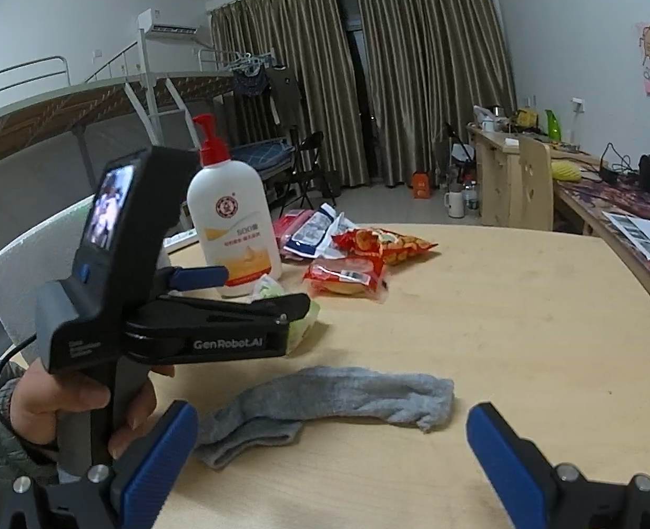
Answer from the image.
At which pixel can you see the grey sock, and how far away, in centimeters? Write "can't see it" for anything that's not in the picture.
column 332, row 405, 18 centimetres
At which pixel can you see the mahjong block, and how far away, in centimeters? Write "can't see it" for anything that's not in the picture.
can't see it
depth of the surface at column 525, row 400
I need it in centimeters. Use a full sentence.
The estimated depth of the surface at column 525, row 400 from the camera is 17 centimetres.
